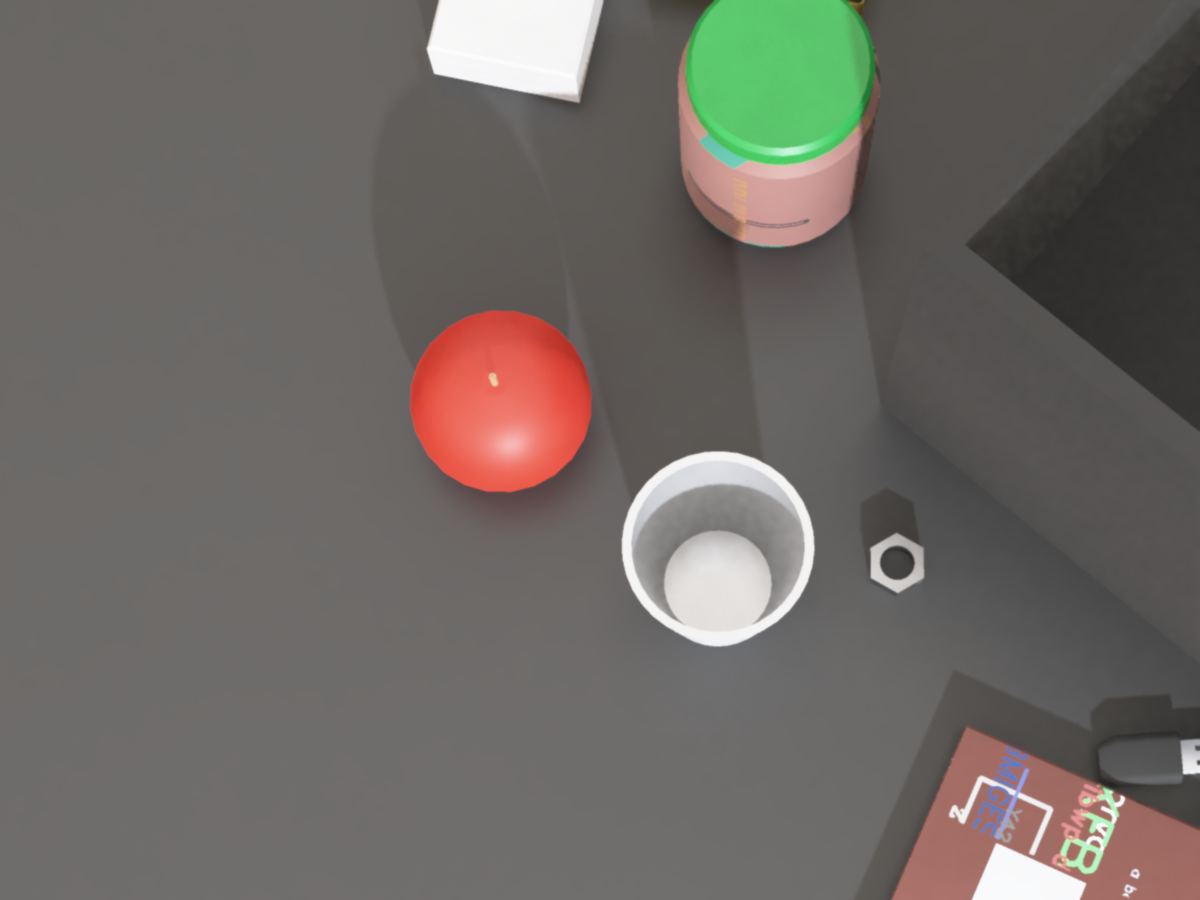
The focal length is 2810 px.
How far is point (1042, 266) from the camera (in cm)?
105.8
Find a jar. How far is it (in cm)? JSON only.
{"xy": [777, 116], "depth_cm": 95.7}
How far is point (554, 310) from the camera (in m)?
1.065
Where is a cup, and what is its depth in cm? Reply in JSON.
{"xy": [718, 547], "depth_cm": 104.1}
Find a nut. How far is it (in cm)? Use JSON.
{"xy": [901, 546], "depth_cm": 103.2}
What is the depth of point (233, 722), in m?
1.039
